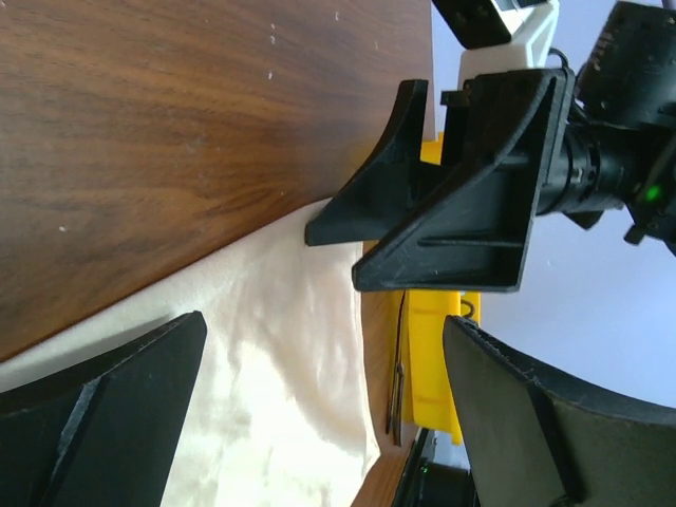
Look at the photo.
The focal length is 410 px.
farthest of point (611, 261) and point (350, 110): Point (611, 261).
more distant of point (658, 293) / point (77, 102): Point (658, 293).
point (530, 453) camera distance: 81 mm.
